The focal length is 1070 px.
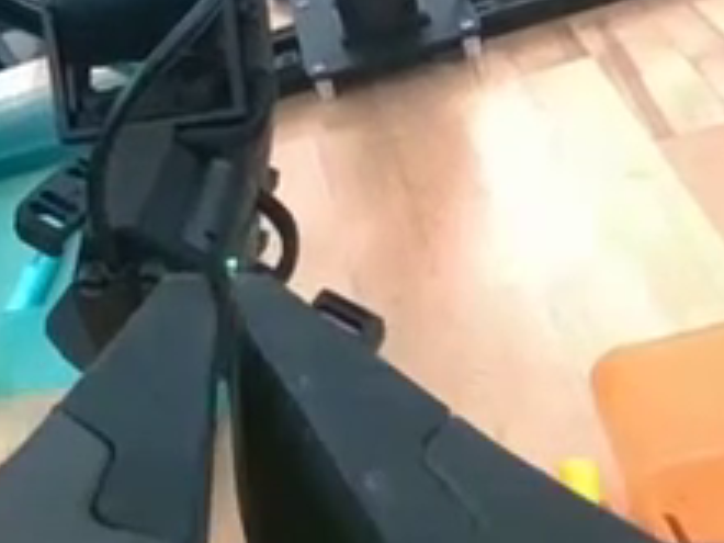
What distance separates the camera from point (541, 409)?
54.1cm

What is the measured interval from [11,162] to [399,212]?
32.3cm

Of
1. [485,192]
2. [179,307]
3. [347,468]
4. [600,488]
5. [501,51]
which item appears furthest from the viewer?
[501,51]

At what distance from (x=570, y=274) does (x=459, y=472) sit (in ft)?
1.77

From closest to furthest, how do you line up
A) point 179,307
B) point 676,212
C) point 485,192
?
point 179,307 < point 676,212 < point 485,192

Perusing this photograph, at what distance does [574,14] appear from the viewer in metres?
0.80

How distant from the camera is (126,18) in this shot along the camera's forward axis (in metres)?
0.37

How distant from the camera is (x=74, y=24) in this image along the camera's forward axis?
37.2cm

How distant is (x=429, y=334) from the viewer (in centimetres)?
59.2

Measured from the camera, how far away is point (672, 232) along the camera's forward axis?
0.61 meters

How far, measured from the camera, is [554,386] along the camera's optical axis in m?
0.55

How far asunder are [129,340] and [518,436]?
0.46 metres

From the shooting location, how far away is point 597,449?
0.52 metres

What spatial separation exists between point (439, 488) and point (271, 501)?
0.03 m

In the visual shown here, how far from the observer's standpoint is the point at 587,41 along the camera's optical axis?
0.77m

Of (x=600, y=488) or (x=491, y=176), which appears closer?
(x=600, y=488)

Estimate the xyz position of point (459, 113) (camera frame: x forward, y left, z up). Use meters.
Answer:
(0.737, -0.061, 0.106)

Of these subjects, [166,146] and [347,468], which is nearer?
[347,468]

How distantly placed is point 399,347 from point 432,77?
25.7 centimetres

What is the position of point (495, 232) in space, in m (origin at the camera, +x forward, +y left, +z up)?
(0.642, -0.072, 0.024)

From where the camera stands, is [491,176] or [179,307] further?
[491,176]

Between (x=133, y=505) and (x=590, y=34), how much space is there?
747 millimetres

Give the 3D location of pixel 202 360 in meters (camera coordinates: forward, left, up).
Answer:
(0.085, 0.013, -0.007)
